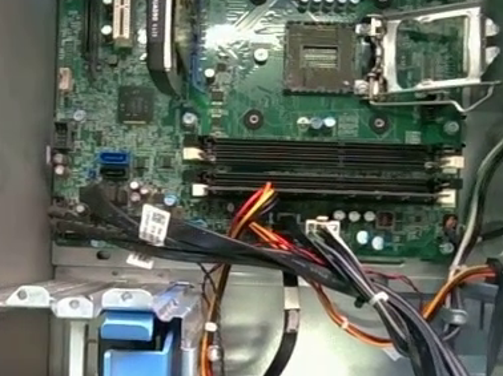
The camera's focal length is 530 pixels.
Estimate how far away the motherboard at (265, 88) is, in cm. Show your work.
True size ≈ 23.3 cm
Edge pixels: (56, 80), (452, 96)
Size in pixels = √((452 − 56)² + (96 − 80)²) = 396 px
Depth = focal length × true size / size in pixels = 530 × 23.3 / 396 = 31.2 cm
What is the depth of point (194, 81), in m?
0.305
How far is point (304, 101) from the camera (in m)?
0.316
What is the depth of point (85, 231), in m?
0.269
